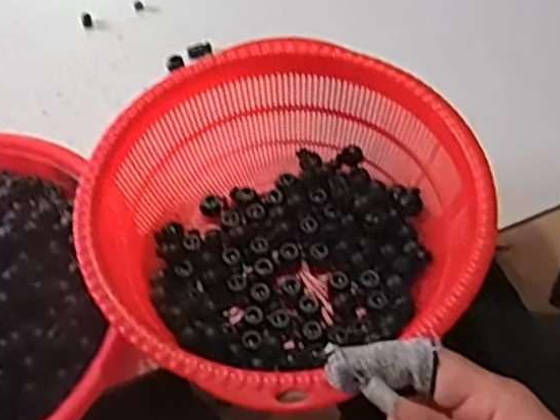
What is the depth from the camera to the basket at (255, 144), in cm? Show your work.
Edges: (73, 223), (498, 223)
Real span across the view ≈ 26.8 cm
Span in the image = 498 - 73 = 425 px
Focal length ≈ 750 px
Distance = focal length × real span / span in the image = 750 × 26.8 / 425 = 47.3 cm
